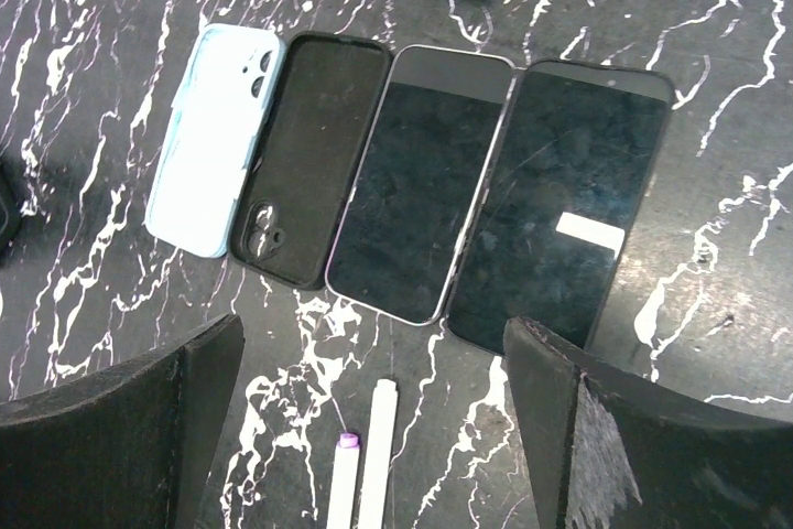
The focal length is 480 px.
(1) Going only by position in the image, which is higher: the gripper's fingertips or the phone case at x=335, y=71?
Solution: The phone case at x=335, y=71.
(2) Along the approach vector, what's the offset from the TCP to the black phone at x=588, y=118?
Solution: Approx. 11.7 centimetres.
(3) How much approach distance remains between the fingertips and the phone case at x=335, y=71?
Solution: Approx. 19.6 centimetres.
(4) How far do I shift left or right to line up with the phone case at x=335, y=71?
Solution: Left: 2.7 centimetres.
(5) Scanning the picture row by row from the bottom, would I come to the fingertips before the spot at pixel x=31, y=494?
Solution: No.
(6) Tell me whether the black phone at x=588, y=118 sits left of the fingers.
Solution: No.
